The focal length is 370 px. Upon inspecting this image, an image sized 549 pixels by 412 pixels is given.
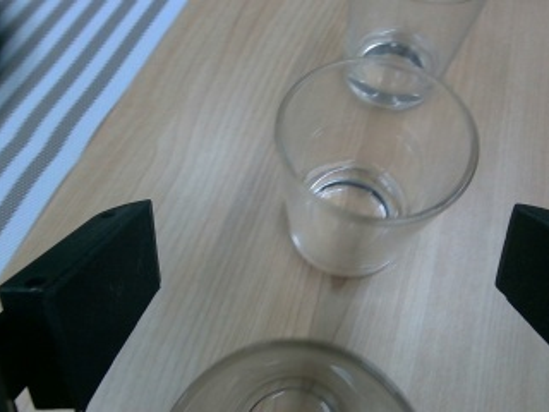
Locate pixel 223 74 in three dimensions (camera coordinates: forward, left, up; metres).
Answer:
(0.258, 0.035, 0.090)

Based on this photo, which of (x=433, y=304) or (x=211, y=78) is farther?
(x=211, y=78)

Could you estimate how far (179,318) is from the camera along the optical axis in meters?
0.190

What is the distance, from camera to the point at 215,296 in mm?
194

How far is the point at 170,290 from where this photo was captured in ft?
0.645

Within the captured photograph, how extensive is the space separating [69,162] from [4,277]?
7.3 centimetres

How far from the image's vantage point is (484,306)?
0.185 metres

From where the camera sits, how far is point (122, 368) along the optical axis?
0.597 feet

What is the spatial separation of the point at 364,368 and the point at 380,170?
0.107 m

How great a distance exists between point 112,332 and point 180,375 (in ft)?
0.382

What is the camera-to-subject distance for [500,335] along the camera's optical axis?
179 mm

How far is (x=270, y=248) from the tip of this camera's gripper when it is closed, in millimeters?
94

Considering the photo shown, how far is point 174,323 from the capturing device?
0.189m

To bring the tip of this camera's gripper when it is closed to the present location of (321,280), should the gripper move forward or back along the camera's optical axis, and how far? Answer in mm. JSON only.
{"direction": "forward", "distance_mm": 82}

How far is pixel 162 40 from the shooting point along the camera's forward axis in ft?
0.899

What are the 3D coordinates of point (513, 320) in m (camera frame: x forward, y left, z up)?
(0.181, -0.121, -0.058)

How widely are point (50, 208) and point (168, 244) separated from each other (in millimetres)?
75

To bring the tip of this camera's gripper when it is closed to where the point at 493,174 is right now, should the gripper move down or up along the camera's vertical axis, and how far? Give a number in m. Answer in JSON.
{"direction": "up", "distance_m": 0.027}

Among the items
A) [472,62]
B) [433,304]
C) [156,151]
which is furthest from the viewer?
[472,62]

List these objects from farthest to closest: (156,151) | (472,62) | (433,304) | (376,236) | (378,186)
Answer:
(472,62) > (156,151) > (378,186) > (433,304) > (376,236)

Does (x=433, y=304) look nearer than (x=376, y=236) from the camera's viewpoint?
No

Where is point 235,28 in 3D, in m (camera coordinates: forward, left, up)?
(0.276, 0.028, 0.131)

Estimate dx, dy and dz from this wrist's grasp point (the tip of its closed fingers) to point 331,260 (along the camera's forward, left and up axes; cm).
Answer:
(6.8, -1.3, -1.9)

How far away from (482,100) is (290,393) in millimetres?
216

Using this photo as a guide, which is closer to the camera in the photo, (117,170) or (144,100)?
(117,170)

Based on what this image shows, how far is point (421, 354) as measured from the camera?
0.177m

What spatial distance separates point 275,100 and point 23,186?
0.162 m
